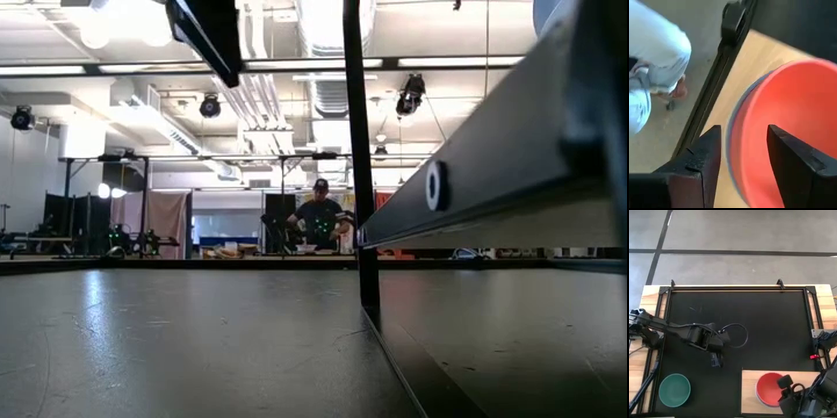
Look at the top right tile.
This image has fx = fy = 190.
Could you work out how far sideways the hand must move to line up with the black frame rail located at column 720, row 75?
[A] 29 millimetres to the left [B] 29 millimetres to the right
[A] 29 millimetres to the left
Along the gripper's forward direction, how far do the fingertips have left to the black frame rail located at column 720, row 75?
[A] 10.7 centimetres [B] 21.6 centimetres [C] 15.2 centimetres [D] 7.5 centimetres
[B] 21.6 centimetres
